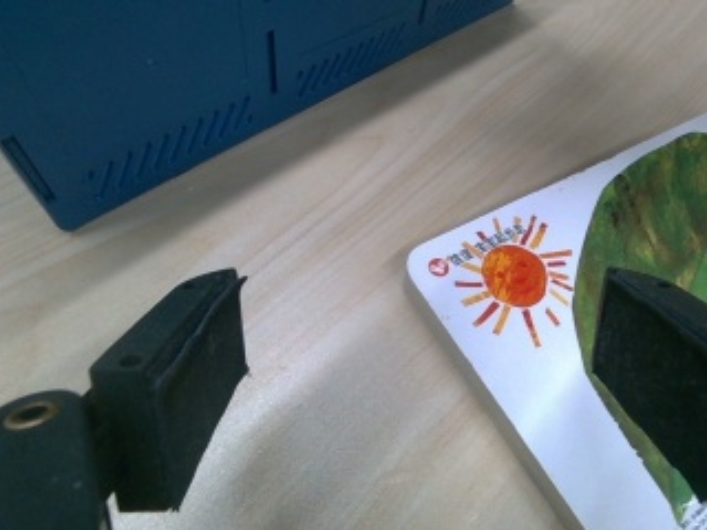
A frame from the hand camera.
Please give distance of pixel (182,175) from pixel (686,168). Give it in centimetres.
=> 19.5 centimetres
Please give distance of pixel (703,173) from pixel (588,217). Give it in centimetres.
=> 5.9 centimetres
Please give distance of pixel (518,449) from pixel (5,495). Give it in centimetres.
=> 12.1 centimetres
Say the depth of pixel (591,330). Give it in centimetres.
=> 14.7 centimetres
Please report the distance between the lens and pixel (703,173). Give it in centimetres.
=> 18.4 centimetres
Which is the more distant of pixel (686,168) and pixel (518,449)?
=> Pixel (686,168)
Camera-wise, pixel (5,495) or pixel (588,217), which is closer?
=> Pixel (5,495)
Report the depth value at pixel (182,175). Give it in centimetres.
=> 17.7 centimetres
